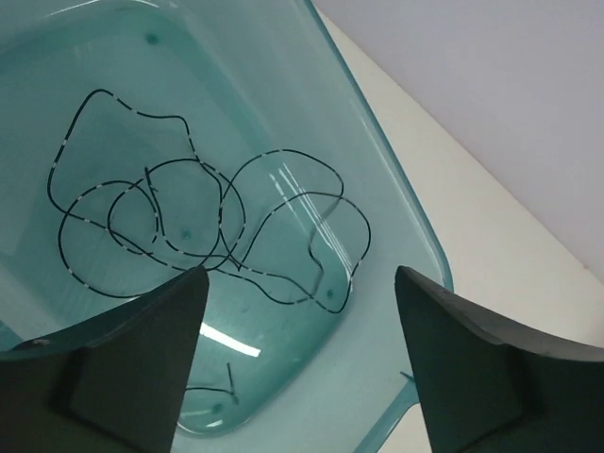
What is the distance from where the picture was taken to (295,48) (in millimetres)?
233

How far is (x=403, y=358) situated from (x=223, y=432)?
182 millimetres

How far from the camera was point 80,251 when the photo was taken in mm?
233

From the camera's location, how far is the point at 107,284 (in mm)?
240

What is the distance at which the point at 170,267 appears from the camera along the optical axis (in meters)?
0.26

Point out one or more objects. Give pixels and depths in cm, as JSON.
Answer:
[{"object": "teal bin", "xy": [396, 178], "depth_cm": 24.7}]

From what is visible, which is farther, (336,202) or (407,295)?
(336,202)

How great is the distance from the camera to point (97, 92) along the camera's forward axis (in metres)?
0.23

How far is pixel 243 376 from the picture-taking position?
0.28 meters

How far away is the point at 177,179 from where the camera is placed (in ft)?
0.84

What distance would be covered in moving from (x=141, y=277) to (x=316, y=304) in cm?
14.1

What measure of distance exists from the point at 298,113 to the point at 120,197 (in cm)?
13.4

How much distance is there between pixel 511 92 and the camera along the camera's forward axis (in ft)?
0.95

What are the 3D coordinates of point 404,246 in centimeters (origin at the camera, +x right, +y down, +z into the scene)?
(8.4, 1.1, 27.2)

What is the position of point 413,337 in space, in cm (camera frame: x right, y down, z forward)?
(4.3, 3.7, 12.7)

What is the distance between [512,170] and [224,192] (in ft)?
1.00

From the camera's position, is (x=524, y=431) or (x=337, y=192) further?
(x=337, y=192)

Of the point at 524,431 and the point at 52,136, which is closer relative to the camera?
the point at 524,431
